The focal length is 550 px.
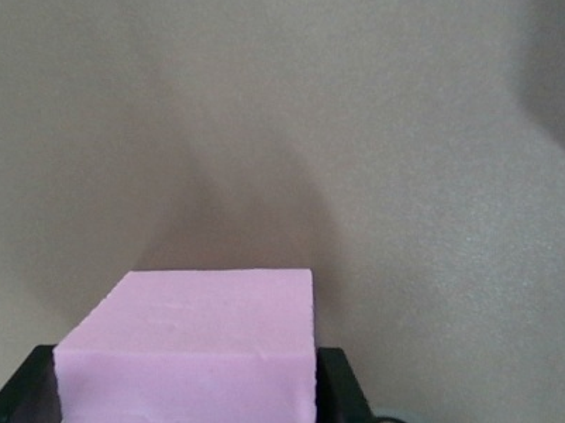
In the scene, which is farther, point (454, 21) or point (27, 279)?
point (27, 279)

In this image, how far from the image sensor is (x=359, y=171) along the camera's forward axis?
175 millimetres

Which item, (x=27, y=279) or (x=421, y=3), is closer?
(x=421, y=3)

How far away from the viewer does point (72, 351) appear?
0.404ft

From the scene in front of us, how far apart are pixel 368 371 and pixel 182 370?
86mm

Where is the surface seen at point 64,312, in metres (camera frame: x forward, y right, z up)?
(0.188, -0.077, -0.036)

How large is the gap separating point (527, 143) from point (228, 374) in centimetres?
11.4

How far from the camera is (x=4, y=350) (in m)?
0.19

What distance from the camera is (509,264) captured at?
0.592 ft

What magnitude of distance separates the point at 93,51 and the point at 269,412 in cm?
12.1

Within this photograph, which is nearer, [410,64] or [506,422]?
[410,64]

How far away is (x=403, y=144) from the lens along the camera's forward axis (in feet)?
0.57

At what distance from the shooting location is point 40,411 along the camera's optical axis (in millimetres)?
133

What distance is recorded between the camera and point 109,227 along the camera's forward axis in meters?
0.18

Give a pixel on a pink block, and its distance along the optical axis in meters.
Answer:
(190, 401), 0.124 meters

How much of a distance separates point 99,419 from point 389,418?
2.57 inches

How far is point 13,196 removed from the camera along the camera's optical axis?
180 mm

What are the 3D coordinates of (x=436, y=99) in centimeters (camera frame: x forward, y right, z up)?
(17.0, 4.6, 3.4)
